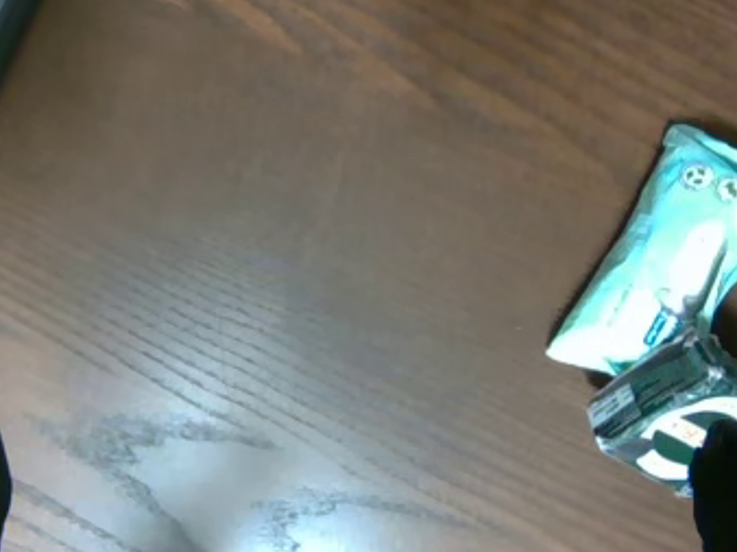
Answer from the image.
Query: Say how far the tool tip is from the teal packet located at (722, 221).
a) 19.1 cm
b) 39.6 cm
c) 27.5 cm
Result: c
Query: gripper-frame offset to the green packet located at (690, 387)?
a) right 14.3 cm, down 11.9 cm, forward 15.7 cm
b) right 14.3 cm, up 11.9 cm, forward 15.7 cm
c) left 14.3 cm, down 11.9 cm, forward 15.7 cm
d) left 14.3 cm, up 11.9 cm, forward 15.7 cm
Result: a
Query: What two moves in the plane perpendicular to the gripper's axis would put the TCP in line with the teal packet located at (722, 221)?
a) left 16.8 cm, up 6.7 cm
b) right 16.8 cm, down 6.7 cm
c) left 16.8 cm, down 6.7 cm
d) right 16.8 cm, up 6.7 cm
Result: b
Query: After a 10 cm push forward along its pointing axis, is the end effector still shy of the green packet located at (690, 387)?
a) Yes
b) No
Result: a
